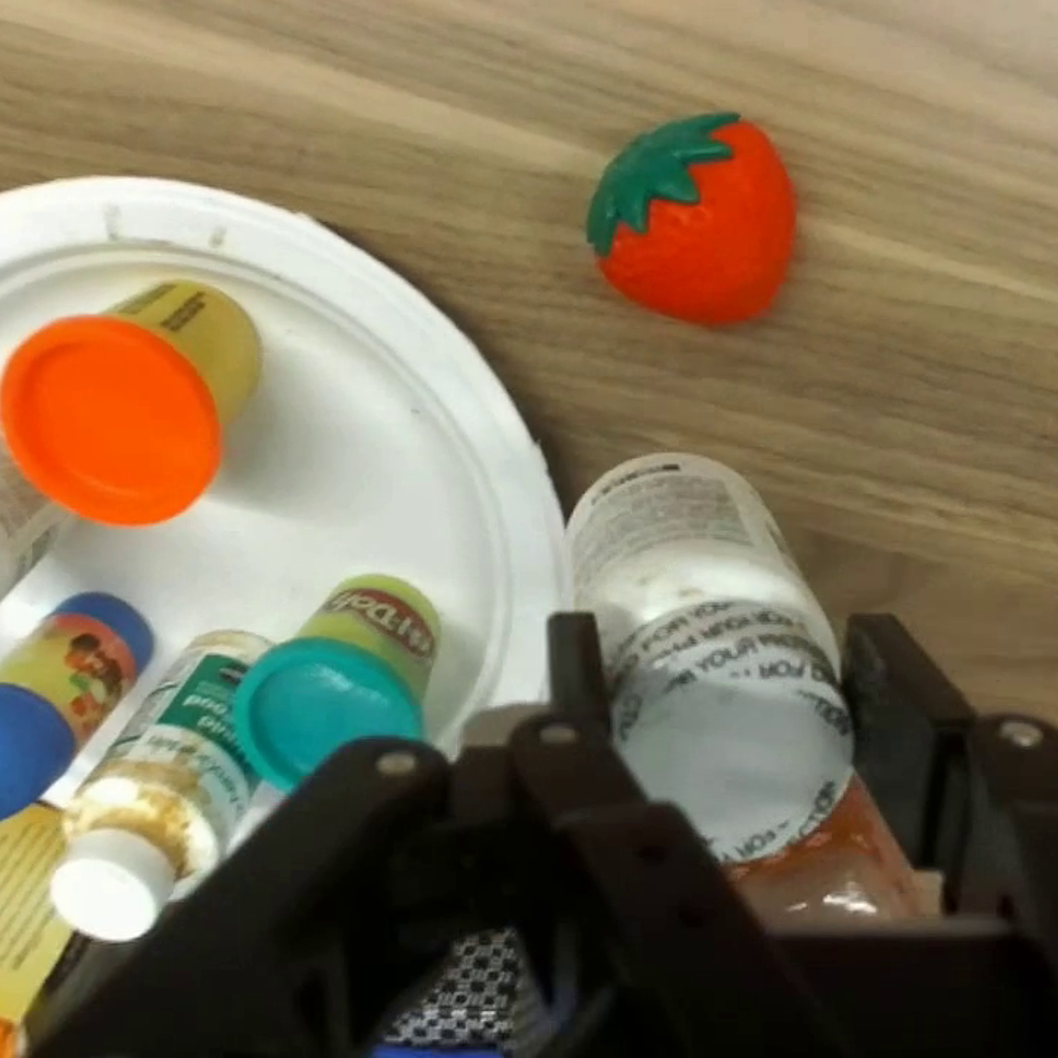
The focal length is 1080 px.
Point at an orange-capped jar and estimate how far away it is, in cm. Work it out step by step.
Position in the image: (112, 419)
Edges: (104, 312), (177, 513)
Span in pixels = √((177 − 104)² + (513 − 312)²) = 214 px
Real span ≈ 4.8 cm
Distance from the camera = focal length × real span / span in pixels = 1080 × 4.8 / 214 = 24.2 cm
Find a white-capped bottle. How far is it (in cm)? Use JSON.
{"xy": [159, 794], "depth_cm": 27.2}
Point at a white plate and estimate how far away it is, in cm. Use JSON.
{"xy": [363, 425], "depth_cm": 29.9}
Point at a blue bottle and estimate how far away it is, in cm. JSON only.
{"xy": [6, 742], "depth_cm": 27.9}
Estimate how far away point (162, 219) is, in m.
0.259
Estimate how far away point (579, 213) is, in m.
0.268
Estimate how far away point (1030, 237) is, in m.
0.258
